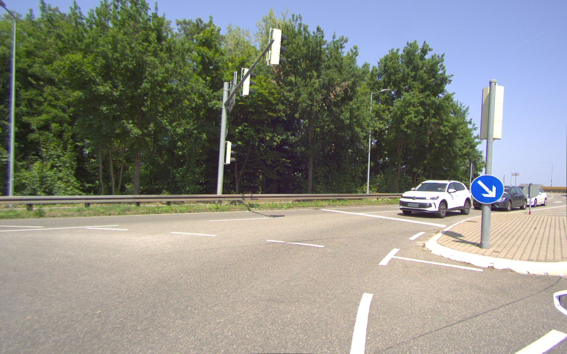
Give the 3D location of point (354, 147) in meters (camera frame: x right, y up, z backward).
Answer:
(6.45, 2.82, -27.11)

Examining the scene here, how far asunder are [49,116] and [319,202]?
781 inches

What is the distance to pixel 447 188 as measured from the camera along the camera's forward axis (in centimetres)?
1345

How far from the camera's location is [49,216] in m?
11.1

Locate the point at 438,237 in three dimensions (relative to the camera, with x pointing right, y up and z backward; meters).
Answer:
(3.75, -1.36, -7.11)

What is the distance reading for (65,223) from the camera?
922 cm

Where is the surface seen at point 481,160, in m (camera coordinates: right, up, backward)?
(27.49, 2.54, -40.80)

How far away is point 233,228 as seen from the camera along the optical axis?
8.55m

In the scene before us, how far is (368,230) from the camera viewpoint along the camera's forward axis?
8386 mm

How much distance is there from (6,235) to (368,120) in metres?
19.2

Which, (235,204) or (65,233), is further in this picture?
(235,204)

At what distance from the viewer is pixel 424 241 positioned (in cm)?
696

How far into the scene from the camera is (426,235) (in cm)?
805

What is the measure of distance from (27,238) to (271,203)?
10.8m

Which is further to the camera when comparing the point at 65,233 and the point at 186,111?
the point at 186,111

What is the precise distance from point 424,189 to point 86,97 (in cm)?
1643

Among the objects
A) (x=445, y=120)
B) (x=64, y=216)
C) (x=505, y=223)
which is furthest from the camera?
(x=445, y=120)

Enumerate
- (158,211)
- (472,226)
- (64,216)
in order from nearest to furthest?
(472,226) → (64,216) → (158,211)

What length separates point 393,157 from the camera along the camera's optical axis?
27556 millimetres

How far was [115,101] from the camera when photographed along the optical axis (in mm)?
14843

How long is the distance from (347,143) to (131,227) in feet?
62.8

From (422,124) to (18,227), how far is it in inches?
1034

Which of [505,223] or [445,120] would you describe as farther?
[445,120]
